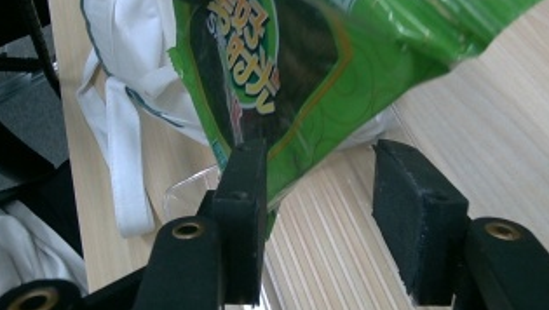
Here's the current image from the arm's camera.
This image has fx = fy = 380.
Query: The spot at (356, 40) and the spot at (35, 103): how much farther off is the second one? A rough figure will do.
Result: Approx. 132cm
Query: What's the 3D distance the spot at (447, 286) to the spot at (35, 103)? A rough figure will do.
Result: Approx. 160cm
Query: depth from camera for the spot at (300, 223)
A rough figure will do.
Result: Approx. 29cm
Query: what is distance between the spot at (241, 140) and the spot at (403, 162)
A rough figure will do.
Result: Approx. 7cm
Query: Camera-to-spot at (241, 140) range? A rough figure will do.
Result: Approx. 14cm
